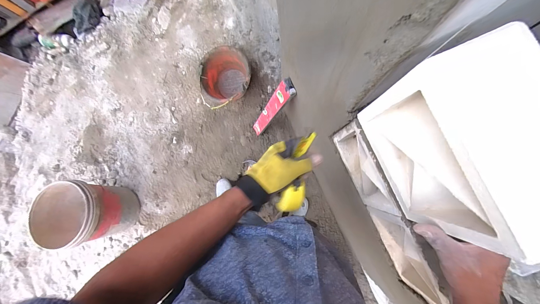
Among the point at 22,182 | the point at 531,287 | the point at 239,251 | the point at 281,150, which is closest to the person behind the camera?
the point at 239,251

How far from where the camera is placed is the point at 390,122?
1.121 feet

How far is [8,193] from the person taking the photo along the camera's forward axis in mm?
1511

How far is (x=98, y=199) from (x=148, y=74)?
823 millimetres

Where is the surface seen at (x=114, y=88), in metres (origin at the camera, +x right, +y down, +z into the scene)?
(-1.003, -0.408, 1.477)

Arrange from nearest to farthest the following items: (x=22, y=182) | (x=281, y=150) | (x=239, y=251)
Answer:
(x=239, y=251) → (x=281, y=150) → (x=22, y=182)

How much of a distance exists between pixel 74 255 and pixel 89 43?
1.368 metres

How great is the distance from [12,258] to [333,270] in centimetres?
223.0

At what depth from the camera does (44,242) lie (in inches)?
43.91

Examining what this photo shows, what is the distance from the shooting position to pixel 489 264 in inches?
11.06

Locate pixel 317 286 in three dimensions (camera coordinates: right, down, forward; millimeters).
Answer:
(54, 153, 259)

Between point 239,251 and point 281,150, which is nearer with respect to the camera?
point 239,251

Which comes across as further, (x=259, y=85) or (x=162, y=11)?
(x=162, y=11)

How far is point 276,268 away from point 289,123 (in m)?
1.068

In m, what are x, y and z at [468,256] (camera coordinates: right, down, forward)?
(0.250, 0.132, 0.289)

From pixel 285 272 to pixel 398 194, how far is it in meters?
0.234

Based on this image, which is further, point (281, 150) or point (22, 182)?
point (22, 182)

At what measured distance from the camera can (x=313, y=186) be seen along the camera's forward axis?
4.123 ft

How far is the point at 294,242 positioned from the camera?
13.56 inches

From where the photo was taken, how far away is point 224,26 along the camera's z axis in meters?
1.416

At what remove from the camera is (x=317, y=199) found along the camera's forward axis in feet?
4.119

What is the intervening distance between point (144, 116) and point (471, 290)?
1.592 m

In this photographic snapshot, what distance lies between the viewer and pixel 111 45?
1.509 m
